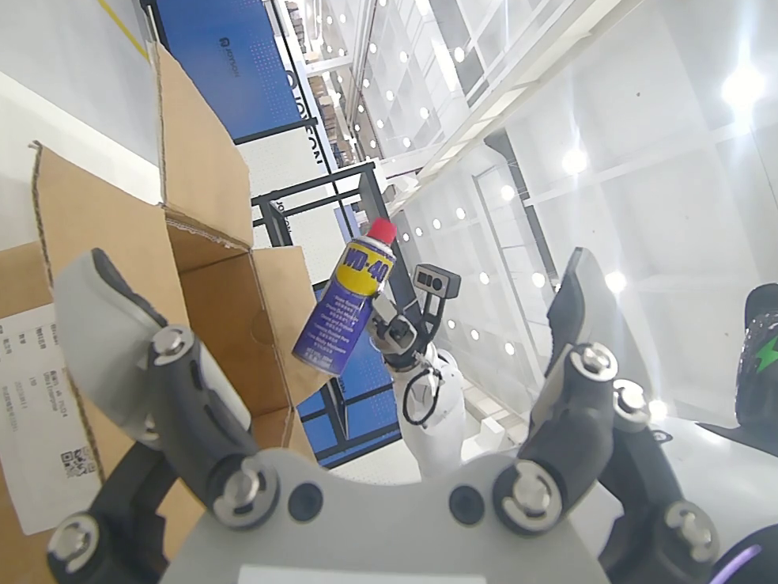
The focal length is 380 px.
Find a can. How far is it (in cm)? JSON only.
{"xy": [343, 306], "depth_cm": 43.9}
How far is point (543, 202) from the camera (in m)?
6.04
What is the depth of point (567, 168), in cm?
558.4
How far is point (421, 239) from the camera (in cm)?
742.5
